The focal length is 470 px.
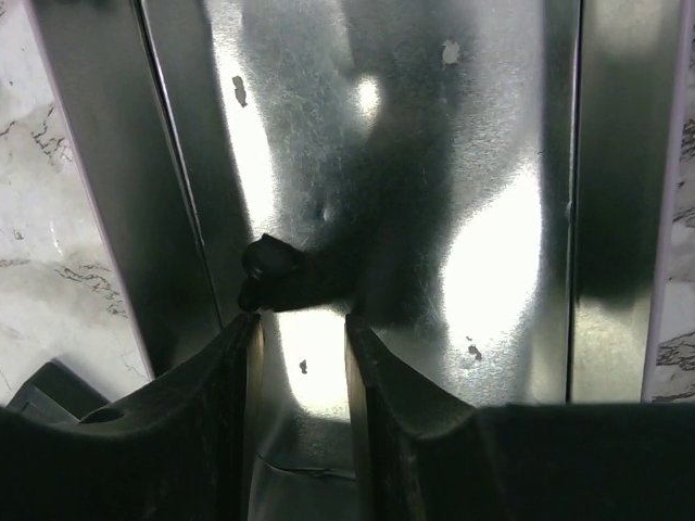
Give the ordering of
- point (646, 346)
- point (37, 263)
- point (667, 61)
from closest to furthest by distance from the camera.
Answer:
point (667, 61) < point (646, 346) < point (37, 263)

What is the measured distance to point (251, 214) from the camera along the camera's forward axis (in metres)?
0.149

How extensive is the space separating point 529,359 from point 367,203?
7.4 centimetres

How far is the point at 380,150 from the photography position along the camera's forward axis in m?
0.137

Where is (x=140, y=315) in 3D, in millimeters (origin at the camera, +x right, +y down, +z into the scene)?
(-63, 17, 140)

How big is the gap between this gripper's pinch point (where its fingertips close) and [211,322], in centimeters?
3.5

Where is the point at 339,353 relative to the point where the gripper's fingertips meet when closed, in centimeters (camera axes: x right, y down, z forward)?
(1.1, 1.2, 1.5)

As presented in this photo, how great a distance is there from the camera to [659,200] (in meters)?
0.129

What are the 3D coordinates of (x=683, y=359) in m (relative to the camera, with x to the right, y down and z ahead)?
(0.105, 0.031, 0.152)

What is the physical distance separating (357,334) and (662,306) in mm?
94

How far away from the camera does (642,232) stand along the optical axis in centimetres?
13.2

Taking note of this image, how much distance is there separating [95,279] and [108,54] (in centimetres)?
7.9

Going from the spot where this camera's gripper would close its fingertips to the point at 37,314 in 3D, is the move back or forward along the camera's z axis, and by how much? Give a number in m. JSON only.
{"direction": "forward", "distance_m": 0.026}

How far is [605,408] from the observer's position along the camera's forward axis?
3.5 centimetres

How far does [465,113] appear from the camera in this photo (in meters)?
0.131

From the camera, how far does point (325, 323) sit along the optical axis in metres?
0.160

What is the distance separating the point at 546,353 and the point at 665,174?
0.062 meters

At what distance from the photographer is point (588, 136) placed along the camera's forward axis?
0.422 ft

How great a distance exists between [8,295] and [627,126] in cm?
21.4

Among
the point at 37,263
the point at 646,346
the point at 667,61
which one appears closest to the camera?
the point at 667,61

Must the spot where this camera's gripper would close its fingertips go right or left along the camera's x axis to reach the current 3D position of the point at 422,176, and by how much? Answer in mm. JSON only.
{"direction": "right", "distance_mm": 36}

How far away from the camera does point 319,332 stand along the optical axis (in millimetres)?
162

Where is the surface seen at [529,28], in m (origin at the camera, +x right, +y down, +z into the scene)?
(0.046, -0.059, 0.123)

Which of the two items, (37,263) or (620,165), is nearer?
(620,165)

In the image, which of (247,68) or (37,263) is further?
(37,263)

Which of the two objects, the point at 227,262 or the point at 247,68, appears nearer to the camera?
the point at 247,68

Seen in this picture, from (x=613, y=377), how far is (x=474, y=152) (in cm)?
8.1
